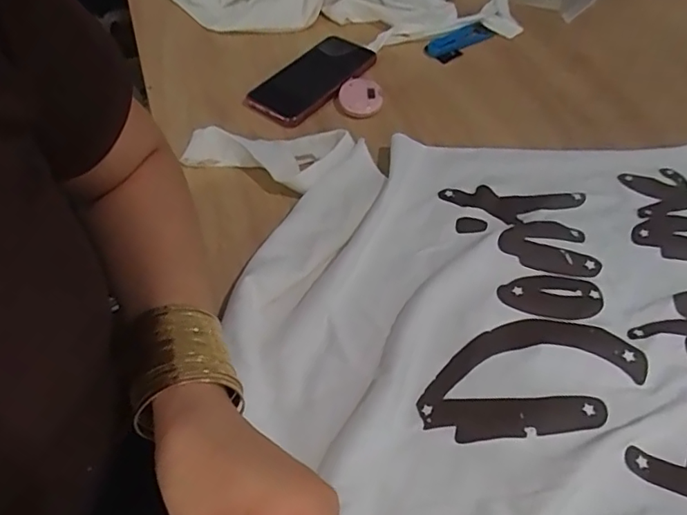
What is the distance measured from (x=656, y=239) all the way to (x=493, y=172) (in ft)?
0.532

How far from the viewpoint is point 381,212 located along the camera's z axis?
51.5 cm

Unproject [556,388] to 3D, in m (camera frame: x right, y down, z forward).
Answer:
(0.163, 0.100, 0.413)

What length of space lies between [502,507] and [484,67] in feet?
1.719

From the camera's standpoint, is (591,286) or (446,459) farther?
(591,286)

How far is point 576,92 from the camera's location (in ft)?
2.105

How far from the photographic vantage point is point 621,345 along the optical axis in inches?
16.83

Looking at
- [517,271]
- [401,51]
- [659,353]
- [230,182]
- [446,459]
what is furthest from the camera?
[401,51]

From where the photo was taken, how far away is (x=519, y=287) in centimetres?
46.8

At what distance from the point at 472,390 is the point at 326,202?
222 mm

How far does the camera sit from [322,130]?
1.967 feet

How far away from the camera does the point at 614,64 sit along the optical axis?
25.85 inches

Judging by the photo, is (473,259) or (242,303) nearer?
(242,303)

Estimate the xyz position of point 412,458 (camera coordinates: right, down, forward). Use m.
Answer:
(0.049, 0.142, 0.381)

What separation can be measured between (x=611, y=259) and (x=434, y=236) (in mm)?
158

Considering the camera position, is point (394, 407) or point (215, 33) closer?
point (394, 407)

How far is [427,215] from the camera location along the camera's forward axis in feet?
1.710

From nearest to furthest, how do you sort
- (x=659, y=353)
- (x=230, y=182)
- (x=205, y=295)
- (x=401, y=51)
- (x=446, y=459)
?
(x=205, y=295), (x=446, y=459), (x=659, y=353), (x=230, y=182), (x=401, y=51)

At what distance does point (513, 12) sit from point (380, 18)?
0.184m

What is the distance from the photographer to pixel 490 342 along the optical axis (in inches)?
17.28

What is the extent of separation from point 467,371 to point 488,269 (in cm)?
10.3

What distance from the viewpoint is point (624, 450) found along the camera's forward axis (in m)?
0.386

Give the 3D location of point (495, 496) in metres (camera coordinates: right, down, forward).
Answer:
(0.102, 0.160, 0.362)
